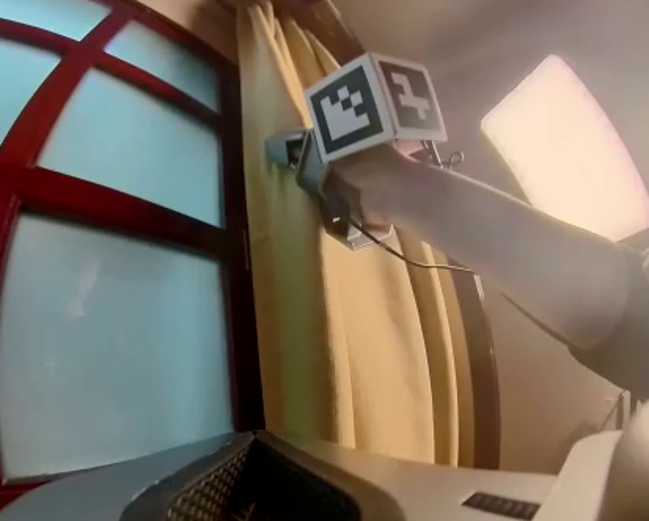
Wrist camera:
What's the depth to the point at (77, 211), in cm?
approx. 14.1 cm
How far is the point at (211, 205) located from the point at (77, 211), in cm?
approx. 17.5 cm
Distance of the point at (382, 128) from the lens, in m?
approx. 0.166 m
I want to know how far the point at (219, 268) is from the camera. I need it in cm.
approx. 27.5 cm
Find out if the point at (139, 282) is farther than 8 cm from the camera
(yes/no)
yes
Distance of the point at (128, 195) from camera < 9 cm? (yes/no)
no
